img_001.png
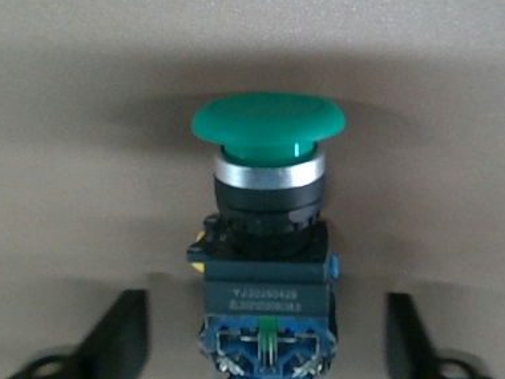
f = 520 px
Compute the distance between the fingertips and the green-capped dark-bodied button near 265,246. 1.7 inches
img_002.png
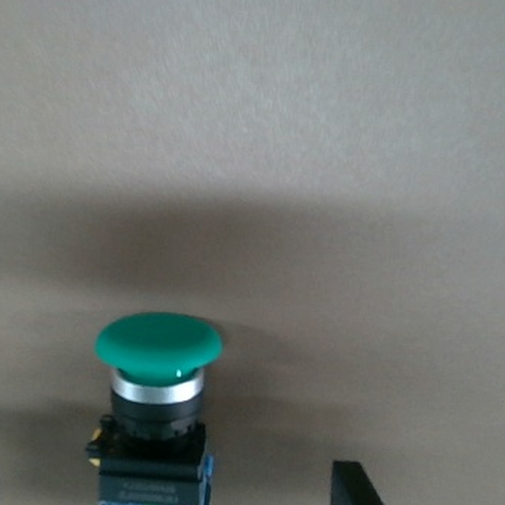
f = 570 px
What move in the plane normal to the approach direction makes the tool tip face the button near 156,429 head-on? 0.2 inches left / 0.4 inches up
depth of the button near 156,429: 6.8 inches
